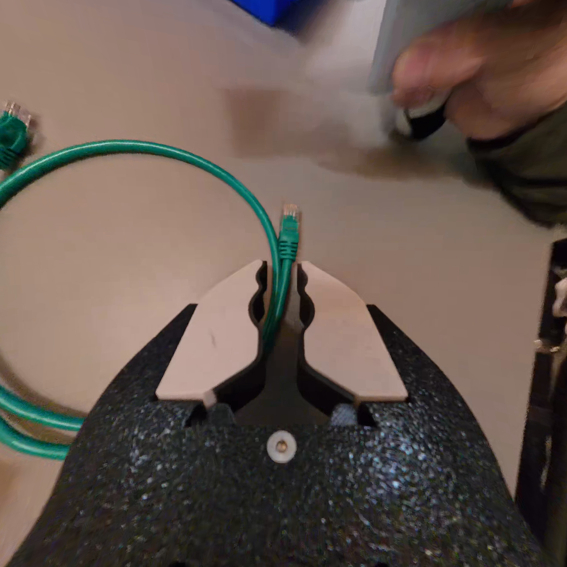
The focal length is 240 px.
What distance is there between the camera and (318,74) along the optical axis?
0.189m

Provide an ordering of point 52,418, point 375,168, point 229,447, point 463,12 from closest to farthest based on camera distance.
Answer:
point 229,447 → point 463,12 → point 52,418 → point 375,168

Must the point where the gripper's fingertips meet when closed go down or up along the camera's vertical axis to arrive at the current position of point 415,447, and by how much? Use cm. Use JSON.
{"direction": "down", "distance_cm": 4.6}

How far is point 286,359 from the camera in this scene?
5.81 inches

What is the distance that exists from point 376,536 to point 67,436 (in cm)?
15.4

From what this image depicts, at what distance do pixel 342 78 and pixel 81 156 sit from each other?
197 mm

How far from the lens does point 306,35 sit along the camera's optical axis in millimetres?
193

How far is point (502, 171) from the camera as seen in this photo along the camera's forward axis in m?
0.188

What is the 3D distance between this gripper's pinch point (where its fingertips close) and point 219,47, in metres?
0.175

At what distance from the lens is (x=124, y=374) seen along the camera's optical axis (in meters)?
0.067

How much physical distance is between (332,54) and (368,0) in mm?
74

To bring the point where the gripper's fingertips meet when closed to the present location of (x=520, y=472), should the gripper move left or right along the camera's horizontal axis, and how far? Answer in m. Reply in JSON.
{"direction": "right", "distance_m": 0.185}

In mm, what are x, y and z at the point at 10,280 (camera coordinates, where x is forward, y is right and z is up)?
(129, -148, 2)

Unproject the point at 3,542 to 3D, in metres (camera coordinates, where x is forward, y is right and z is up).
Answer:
(0.110, -0.129, -0.119)

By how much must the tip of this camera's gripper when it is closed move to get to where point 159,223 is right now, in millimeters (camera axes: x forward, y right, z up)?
(5, -77, 27)

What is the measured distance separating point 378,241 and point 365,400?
136mm

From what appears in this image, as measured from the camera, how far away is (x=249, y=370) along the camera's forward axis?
0.068 m

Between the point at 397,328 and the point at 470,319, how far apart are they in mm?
136

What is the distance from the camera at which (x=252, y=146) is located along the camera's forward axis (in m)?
0.168

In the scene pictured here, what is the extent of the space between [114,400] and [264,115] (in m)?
0.193

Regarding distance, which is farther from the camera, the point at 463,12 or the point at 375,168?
the point at 375,168

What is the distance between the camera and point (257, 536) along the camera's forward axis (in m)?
0.038

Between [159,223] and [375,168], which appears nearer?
[159,223]

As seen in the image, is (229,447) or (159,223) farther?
(159,223)

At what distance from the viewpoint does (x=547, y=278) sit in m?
0.241

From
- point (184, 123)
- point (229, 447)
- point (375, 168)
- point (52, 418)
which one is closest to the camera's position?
point (229, 447)

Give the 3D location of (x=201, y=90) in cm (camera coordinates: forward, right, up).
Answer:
(16.9, -5.8, 13.7)
